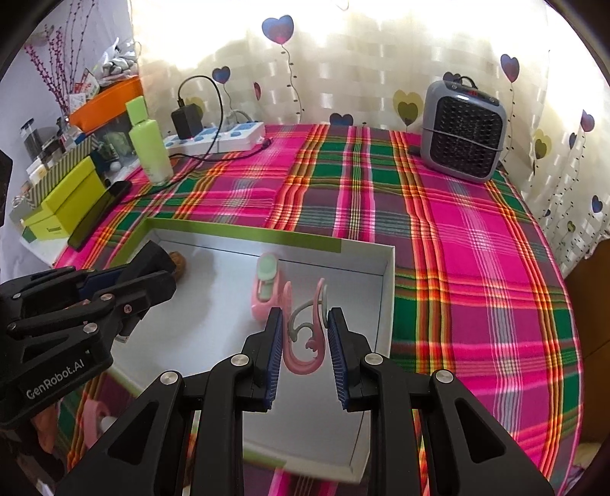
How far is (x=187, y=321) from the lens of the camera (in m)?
0.169

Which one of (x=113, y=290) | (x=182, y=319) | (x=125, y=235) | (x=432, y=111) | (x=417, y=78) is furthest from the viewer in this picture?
(x=417, y=78)

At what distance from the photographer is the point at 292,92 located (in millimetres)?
387

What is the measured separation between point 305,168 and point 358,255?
0.586 feet

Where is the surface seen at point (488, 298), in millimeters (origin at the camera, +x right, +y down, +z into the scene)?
(161, 37, 154)

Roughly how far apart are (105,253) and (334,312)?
0.312 metres

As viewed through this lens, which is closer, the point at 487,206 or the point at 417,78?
the point at 487,206

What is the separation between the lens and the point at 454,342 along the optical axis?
0.139 m

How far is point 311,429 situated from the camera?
0.115 m

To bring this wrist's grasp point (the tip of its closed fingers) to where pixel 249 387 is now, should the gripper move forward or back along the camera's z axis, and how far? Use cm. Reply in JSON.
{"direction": "back", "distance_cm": 6.0}

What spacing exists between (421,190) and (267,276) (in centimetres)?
21.1

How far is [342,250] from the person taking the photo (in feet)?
0.555

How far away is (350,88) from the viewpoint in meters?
0.360

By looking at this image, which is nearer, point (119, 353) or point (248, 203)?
point (119, 353)

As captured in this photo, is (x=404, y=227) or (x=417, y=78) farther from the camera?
(x=417, y=78)

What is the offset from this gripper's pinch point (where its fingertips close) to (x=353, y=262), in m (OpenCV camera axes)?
(0.037, -0.032, 0.046)

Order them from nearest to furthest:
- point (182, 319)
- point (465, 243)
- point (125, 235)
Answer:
point (182, 319), point (465, 243), point (125, 235)

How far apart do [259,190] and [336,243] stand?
0.459 feet

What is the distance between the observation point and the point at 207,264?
20.4cm

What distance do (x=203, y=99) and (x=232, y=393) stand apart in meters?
0.602

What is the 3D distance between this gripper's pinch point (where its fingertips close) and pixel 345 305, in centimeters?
4.8

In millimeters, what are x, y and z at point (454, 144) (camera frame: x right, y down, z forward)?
(194, -143, 230)

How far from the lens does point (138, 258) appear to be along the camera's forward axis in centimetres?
12.1

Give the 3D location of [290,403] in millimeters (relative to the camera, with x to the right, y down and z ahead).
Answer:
(-8, 93, 128)

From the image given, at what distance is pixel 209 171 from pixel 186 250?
0.160 m

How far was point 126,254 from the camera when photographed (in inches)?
7.38

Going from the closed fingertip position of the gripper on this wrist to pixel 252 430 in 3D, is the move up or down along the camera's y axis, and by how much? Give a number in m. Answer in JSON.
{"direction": "down", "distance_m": 0.074}
